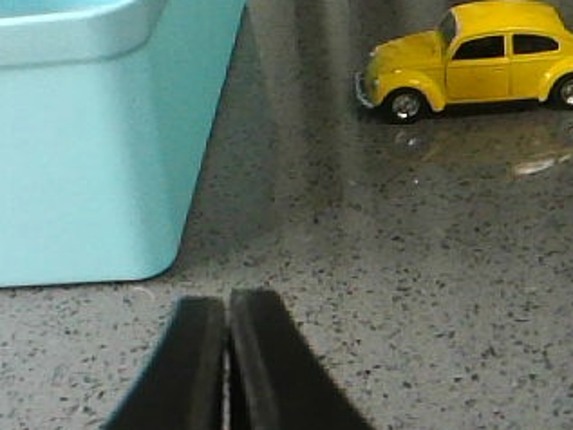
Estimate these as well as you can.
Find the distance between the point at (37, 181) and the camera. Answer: About 29.4cm.
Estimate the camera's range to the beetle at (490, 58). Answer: 37.1cm.
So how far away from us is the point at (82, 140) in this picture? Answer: It's 28.3cm away.
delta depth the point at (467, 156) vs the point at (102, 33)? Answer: Just about 11.4cm.
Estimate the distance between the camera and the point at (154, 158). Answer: That's 29.9cm.
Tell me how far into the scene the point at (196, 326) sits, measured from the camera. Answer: Looks like 10.2cm.
